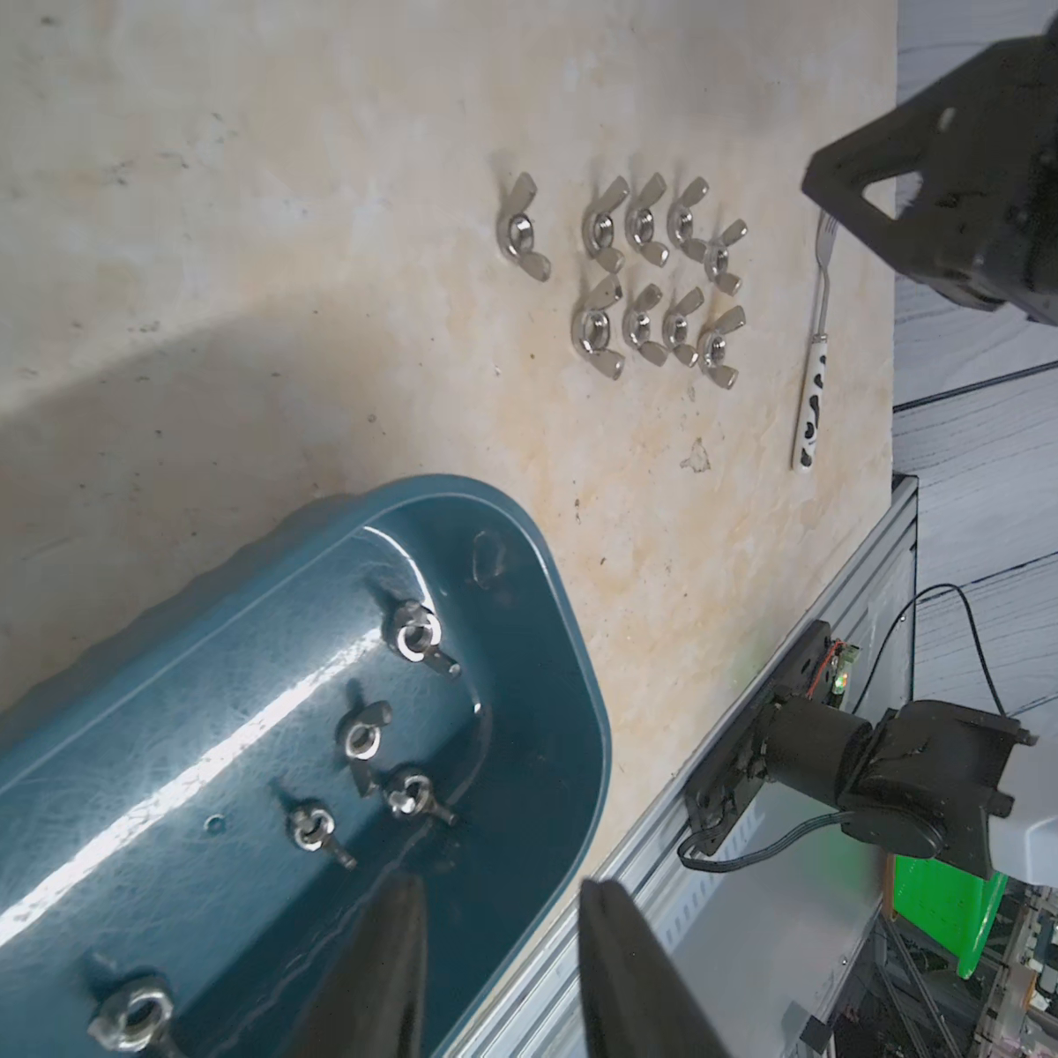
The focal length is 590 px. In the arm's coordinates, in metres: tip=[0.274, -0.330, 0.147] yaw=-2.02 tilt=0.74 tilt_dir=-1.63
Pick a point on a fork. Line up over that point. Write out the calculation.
Fork: at (813, 376)
Where the gripper would land: (226, 659)
Gap right in the image ≈ 0.390 m
Gap up in the image ≈ 0.096 m
Image right, in the arm's axes = (cos(yaw), sin(yaw)) = (cos(-2.02), sin(-2.02)) = (-0.434, -0.901)
Image up, in the arm's axes = (-sin(yaw), cos(yaw)) = (0.901, -0.434)
Move = gap right × image right + gap up × image up = 0.390 × (-0.434, -0.901) + 0.096 × (0.901, -0.434) = (-0.083, -0.393) m
New position = tip + move = (0.274, -0.330) + (-0.083, -0.393) = (0.191, -0.723) m
Length of the move = √((-0.083)² + (-0.393)²) = 0.402 m
Lined up to begin with (within 0.02 m)? 0.402 ≥ 0.02, so no
